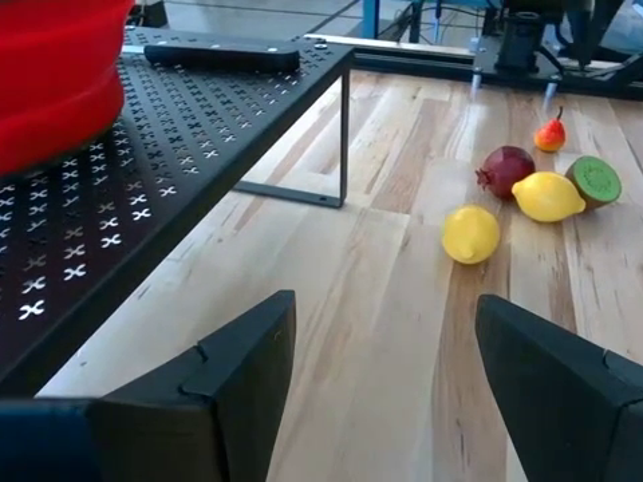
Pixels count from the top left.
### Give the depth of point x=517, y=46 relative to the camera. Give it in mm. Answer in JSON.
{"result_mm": 611}

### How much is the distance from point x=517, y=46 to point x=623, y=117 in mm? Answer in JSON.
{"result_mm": 177}

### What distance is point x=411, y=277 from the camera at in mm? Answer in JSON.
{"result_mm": 324}

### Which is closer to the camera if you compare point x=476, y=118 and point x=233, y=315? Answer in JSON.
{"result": "point x=233, y=315"}

